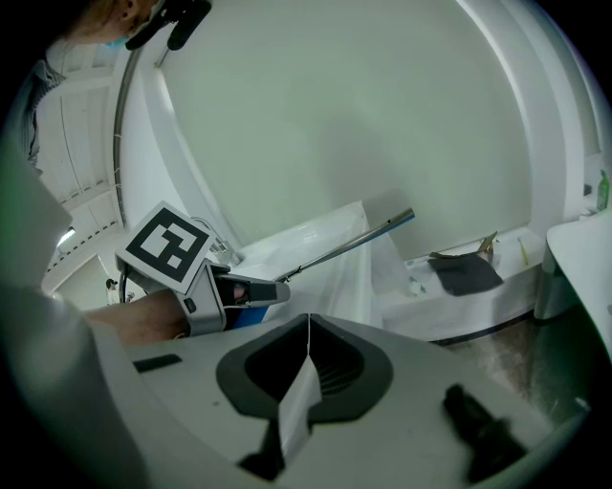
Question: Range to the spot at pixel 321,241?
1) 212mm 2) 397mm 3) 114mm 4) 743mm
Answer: 2)

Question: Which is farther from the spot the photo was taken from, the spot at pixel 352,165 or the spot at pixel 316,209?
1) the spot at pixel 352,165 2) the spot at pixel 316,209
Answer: 2)

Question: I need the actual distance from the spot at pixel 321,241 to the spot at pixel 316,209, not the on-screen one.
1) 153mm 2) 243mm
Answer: 2)

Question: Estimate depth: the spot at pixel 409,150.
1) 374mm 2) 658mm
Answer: 1)

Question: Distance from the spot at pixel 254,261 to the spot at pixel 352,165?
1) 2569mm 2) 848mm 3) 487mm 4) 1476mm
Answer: 3)

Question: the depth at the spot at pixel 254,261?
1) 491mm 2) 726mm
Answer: 1)

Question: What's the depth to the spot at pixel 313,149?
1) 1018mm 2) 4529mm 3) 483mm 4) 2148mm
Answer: 3)

